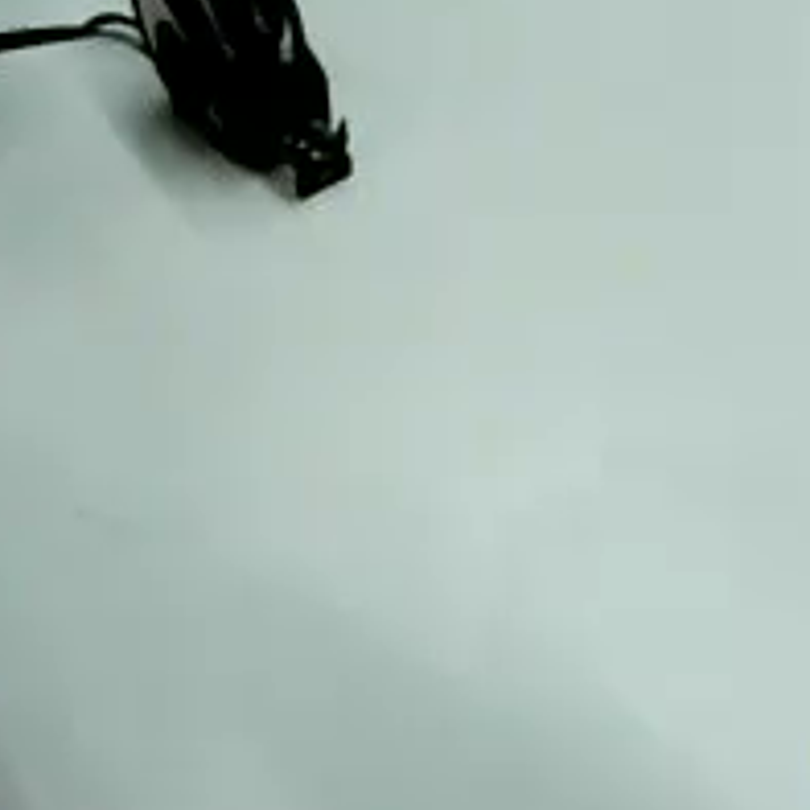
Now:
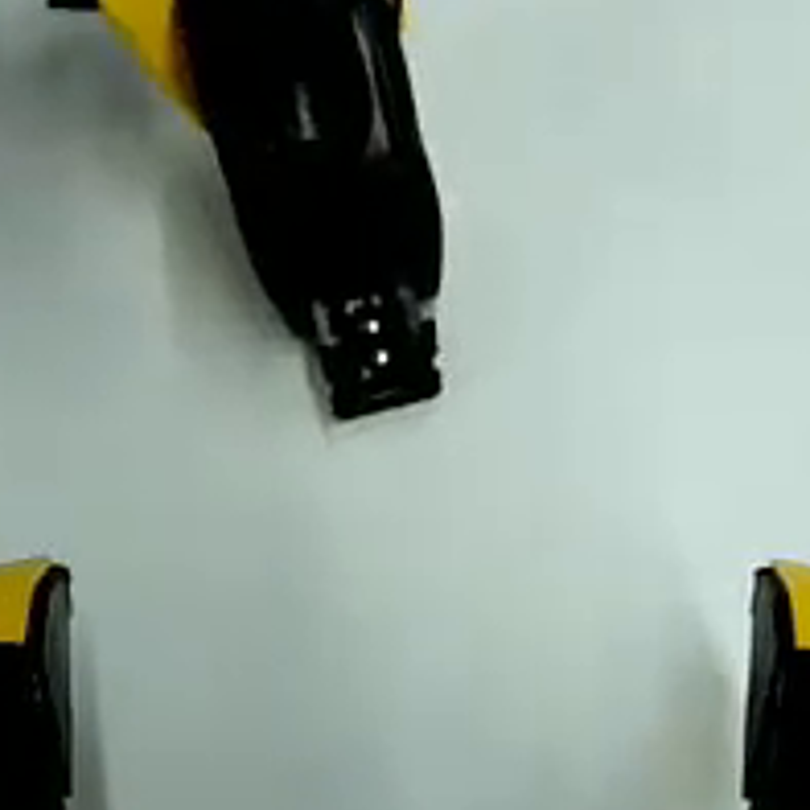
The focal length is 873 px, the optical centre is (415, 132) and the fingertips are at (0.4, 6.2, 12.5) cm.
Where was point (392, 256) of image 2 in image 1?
[305, 111]
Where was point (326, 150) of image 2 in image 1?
[248, 61]
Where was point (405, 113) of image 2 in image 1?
[298, 34]
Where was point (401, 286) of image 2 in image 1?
[314, 121]
